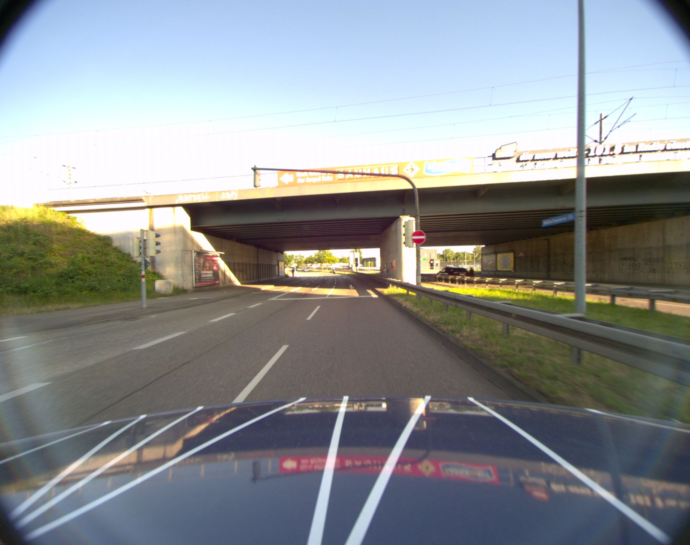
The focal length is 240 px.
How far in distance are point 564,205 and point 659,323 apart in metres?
13.6

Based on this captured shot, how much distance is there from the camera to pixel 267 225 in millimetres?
18954

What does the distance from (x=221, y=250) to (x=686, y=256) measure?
35.2 m

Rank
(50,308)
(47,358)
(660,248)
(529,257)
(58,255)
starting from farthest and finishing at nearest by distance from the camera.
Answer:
1. (529,257)
2. (660,248)
3. (58,255)
4. (50,308)
5. (47,358)

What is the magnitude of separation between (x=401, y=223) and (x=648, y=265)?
1977 centimetres

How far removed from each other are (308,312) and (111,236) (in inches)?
693

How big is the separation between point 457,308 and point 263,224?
55.4 ft

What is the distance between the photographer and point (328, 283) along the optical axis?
96.1 feet

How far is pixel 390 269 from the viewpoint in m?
19.1

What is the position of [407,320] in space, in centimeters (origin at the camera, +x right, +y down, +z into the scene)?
(195, 146, 774)

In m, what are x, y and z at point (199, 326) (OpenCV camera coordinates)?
(-4.84, 1.69, 7.99)

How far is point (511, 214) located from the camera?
16.6 meters

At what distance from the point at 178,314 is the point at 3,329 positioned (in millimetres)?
4807

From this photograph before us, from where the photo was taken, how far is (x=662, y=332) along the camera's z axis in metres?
4.78

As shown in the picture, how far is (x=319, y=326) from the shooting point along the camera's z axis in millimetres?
7465

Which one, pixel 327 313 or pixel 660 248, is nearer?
pixel 327 313

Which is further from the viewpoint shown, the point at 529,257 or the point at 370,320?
the point at 529,257

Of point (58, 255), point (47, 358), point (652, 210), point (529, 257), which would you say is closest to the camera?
point (47, 358)

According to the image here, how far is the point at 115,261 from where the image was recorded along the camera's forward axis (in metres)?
15.5

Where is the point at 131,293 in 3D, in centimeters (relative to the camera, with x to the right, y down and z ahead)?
(-1237, 103, 1393)

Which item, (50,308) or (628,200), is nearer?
(50,308)

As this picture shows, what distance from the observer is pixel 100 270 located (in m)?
14.4

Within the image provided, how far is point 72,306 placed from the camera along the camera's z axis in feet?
37.2
